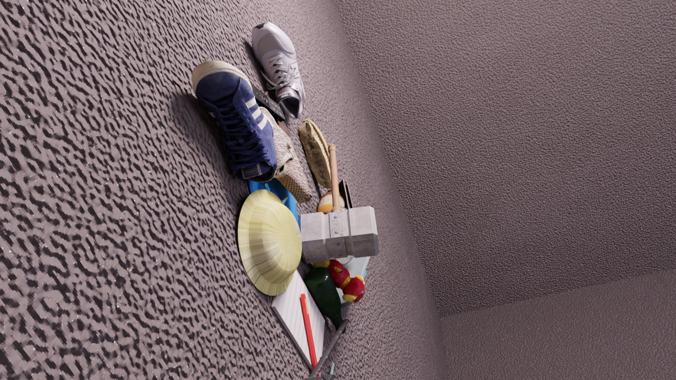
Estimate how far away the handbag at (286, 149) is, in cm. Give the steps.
Opposite edges: (261, 107), (301, 202)
Physical size parallel to the image plane ≈ 20.4 cm
Size in pixels = √((301 - 261)² + (202 - 107)²) = 103 px
Focal length ≈ 480 px
Distance from the camera = focal length · physical size / size in pixels = 480 · 20.4 / 103 = 95.1 cm
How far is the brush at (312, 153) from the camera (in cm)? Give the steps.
Opposite edges: (306, 119), (329, 188)
Physical size parallel to the image plane ≈ 19.3 cm
Size in pixels = √((329 - 306)² + (188 - 119)²) = 73 px
Distance from the camera = focal length · physical size / size in pixels = 480 · 19.3 / 73 = 126.9 cm
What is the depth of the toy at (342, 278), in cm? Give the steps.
Opposite edges: (323, 261), (358, 301)
Physical size parallel to the image plane ≈ 11.7 cm
Size in pixels = √((358 - 323)² + (301 - 261)²) = 53 px
Distance from the camera = focal length · physical size / size in pixels = 480 · 11.7 / 53 = 106.0 cm
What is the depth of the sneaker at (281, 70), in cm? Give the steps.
Opposite edges: (264, 23), (299, 117)
Physical size parallel to the image plane ≈ 23.2 cm
Size in pixels = √((299 - 264)² + (117 - 23)²) = 100 px
Distance from the camera = focal length · physical size / size in pixels = 480 · 23.2 / 100 = 111.4 cm
